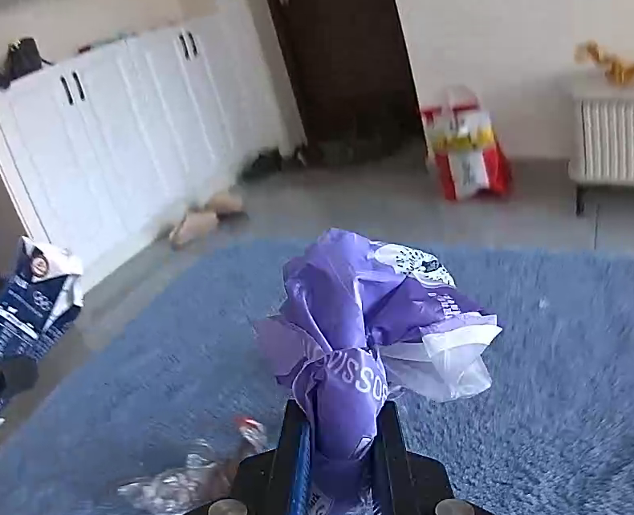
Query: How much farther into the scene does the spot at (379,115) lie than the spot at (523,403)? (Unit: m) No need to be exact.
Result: Roughly 2.3 meters
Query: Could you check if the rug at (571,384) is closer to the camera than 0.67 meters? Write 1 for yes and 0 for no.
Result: 1
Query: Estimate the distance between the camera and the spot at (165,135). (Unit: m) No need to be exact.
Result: Roughly 2.3 meters
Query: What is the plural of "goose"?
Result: It's "geese".
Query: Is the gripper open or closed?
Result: The gripper is closed around something it is holding.
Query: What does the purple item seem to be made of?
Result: It seems to be made of thin, flexible plastic.
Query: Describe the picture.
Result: A gripper holds up a crumpled purple wrapper over a fluffy blue rug, in a room with white cabinets, a dark doorway, shoes and a red and white bag.
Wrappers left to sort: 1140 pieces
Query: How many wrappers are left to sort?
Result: There are 1140 pieces left to sort.
